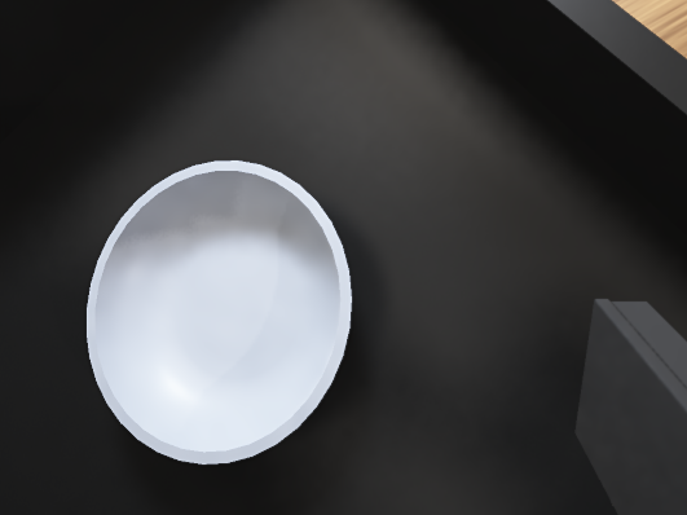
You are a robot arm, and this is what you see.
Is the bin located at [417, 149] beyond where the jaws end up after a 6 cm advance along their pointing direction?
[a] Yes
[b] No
a

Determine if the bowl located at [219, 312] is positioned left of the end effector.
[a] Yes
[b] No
a

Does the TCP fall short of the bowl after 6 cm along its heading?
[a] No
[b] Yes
b

